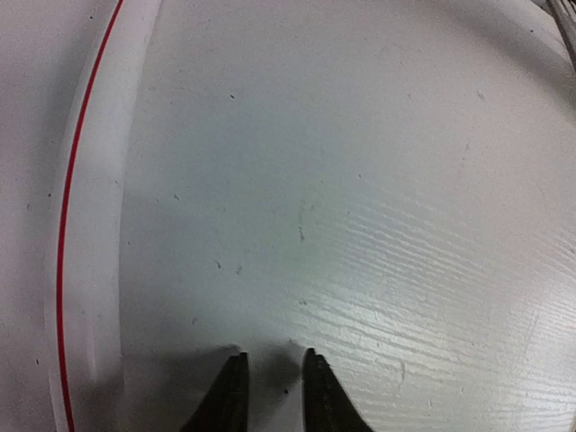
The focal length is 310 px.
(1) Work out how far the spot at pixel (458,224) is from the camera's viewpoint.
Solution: Around 0.120 m
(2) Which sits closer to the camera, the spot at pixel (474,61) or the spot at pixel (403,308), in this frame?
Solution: The spot at pixel (403,308)
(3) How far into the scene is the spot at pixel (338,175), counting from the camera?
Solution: Around 0.121 m
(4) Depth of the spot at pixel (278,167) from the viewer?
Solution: Around 0.119 m
